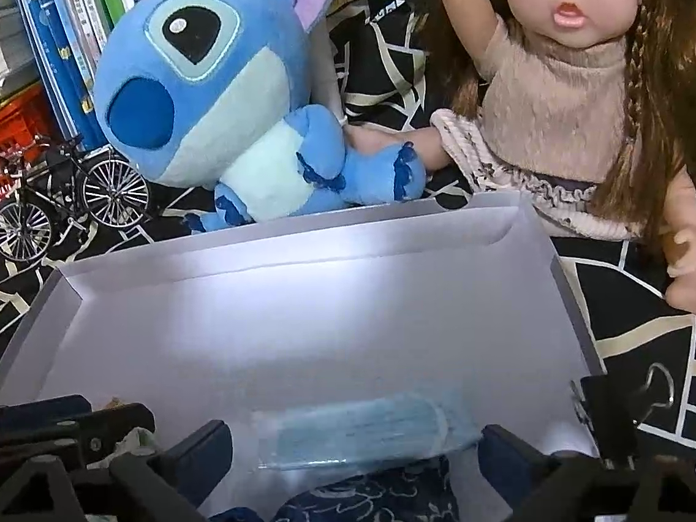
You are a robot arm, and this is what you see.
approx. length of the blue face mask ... 83 millimetres
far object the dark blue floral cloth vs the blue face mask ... the blue face mask
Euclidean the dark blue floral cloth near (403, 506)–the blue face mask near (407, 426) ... 34 millimetres
